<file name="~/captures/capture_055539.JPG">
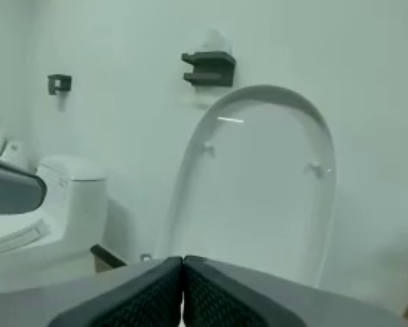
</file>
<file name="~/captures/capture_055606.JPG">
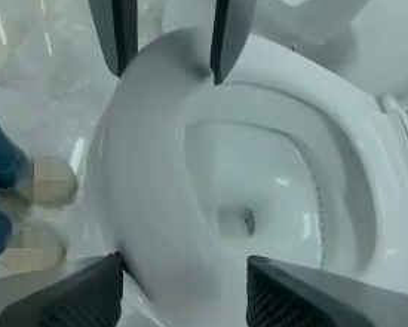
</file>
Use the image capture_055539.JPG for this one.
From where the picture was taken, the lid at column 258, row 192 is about 52.2 cm away.
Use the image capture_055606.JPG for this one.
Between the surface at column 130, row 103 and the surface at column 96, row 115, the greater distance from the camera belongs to the surface at column 96, row 115.
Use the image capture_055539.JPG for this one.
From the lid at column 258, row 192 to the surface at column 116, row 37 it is 109.4 cm.
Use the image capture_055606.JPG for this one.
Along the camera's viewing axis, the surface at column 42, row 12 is 62.2 cm out.
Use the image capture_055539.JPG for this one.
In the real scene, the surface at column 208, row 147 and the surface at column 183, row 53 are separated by 42.6 cm, point to point.
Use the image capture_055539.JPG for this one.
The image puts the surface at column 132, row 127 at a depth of 103.0 cm.
